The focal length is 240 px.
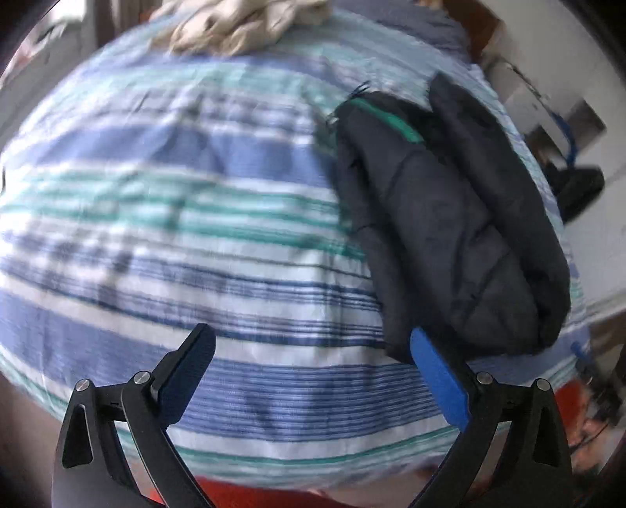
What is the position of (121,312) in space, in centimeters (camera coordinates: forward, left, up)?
(14.7, 15.1, -4.1)

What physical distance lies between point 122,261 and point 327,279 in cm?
17.8

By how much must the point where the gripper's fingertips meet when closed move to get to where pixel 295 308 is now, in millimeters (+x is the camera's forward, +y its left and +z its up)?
(54, 11, -2)

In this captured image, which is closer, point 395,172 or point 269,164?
point 395,172

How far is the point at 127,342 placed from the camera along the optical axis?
141mm

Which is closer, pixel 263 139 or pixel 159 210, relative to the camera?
pixel 159 210

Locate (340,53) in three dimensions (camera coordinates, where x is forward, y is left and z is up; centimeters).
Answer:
(41.7, -7.0, 49.3)

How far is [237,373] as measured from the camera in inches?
6.24

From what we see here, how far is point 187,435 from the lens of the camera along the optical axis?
0.129 meters

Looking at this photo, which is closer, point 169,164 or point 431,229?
point 431,229

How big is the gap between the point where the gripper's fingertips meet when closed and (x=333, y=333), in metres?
0.062

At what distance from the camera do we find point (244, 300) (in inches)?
6.97

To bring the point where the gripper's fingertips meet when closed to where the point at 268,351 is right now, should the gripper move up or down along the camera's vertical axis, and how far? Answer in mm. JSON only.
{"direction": "down", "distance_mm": 33}

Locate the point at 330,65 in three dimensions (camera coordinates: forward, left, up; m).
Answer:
(0.363, -0.038, 0.383)

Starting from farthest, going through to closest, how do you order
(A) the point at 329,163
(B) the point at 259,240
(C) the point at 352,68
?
(C) the point at 352,68
(A) the point at 329,163
(B) the point at 259,240

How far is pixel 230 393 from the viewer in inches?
5.97

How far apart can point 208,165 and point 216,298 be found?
134mm

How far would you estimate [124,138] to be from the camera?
20.0 centimetres

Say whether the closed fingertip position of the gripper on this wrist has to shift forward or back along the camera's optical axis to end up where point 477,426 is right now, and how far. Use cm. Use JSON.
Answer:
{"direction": "back", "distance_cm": 8.8}

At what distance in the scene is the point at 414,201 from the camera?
0.550 feet

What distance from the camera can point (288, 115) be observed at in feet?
0.894

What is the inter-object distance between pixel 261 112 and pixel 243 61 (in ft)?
0.554

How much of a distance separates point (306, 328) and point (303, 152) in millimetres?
182

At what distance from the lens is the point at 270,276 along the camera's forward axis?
189mm

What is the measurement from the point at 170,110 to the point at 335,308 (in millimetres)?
311

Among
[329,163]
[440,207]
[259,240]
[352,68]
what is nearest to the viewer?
[440,207]

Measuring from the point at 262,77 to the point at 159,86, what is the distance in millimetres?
164
